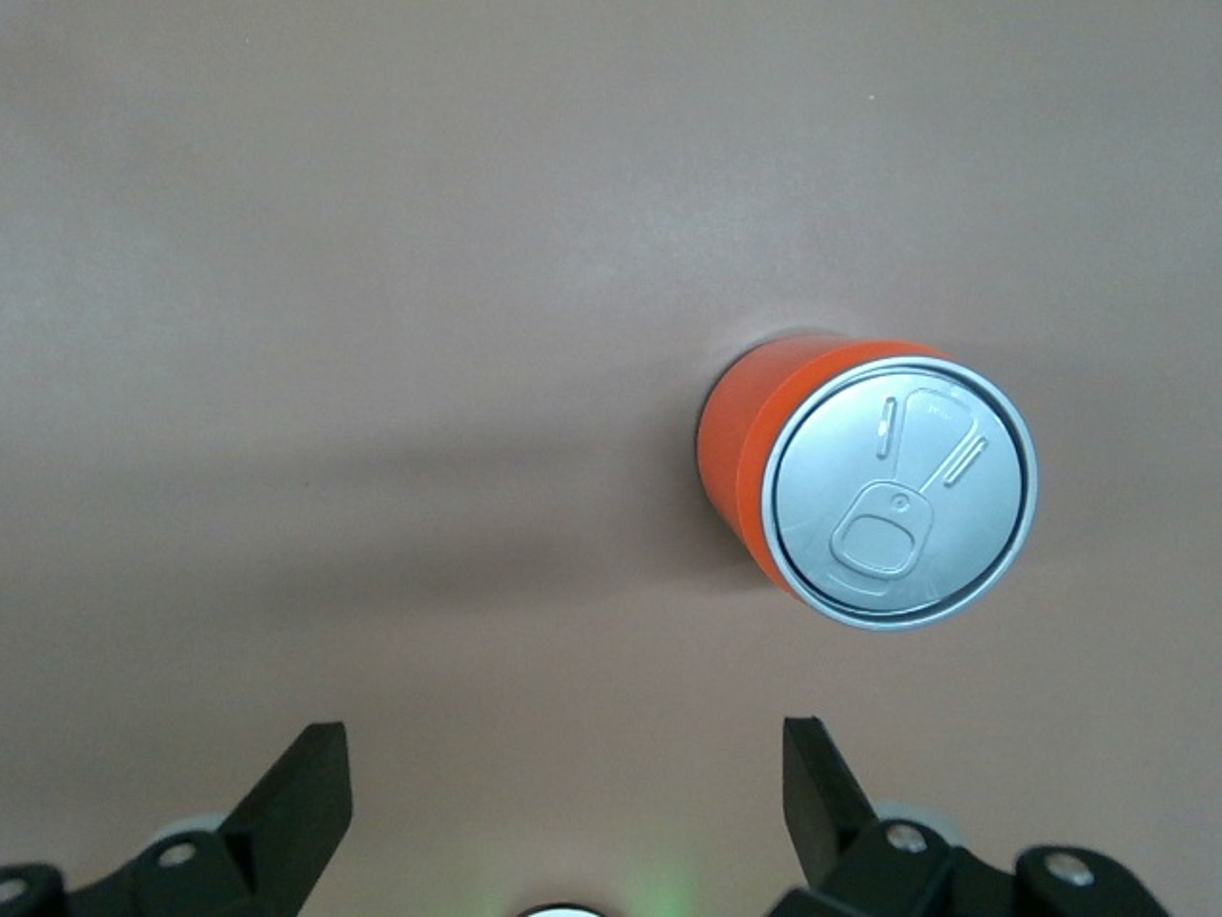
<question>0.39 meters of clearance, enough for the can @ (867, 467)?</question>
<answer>Yes</answer>
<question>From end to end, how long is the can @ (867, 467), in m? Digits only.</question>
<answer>0.243</answer>
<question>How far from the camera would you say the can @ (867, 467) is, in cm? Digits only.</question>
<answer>44.2</answer>
